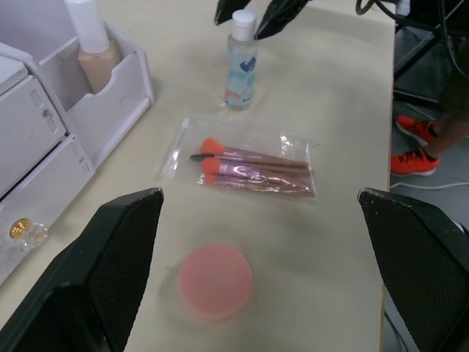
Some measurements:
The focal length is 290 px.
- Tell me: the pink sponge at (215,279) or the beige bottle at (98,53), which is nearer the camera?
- The pink sponge is closer.
